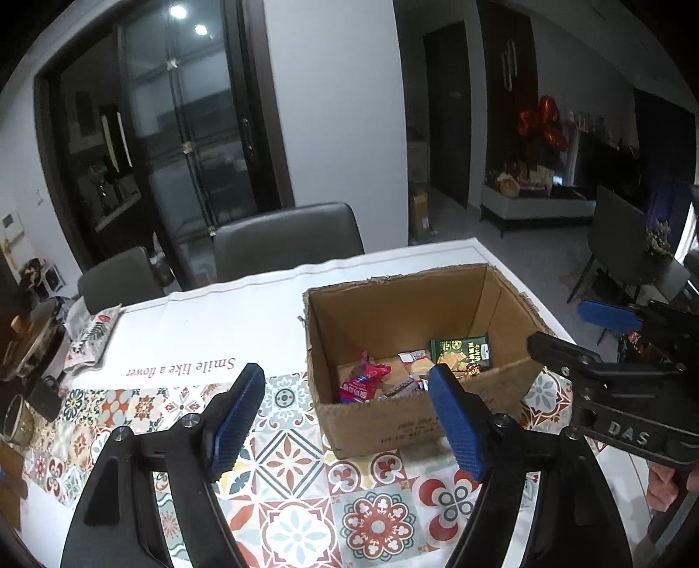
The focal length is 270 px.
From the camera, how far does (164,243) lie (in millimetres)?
1332

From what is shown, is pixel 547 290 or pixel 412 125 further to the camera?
pixel 412 125

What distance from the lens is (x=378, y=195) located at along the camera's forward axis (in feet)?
4.388

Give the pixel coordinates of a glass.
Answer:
(15, 422)

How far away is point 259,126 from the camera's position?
106.6 cm

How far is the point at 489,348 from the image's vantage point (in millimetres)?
323

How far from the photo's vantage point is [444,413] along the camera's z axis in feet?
0.320

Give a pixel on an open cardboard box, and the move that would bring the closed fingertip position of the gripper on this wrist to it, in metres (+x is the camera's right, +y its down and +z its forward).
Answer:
[393,424], offset (0.043, 0.080, 0.091)

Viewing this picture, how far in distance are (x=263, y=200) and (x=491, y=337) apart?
1.312m

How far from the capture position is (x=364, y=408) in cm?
19.0

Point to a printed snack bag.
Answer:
(94, 337)

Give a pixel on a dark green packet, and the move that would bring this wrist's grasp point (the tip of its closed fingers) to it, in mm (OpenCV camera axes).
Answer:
(463, 350), offset (162, 38, 210)

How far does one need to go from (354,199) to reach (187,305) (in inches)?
40.24

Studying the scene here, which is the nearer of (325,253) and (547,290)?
(325,253)

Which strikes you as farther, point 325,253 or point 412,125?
point 412,125

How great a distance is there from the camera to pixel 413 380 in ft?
1.102

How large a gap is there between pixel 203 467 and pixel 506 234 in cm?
263.5

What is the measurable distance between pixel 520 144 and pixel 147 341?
294.7 centimetres

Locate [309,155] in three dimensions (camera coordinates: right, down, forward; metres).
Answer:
(-0.173, -0.673, 1.144)

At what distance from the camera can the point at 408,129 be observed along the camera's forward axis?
3.015m

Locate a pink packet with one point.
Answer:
(363,382)

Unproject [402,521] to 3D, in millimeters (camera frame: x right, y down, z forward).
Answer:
(62, 249, 216)
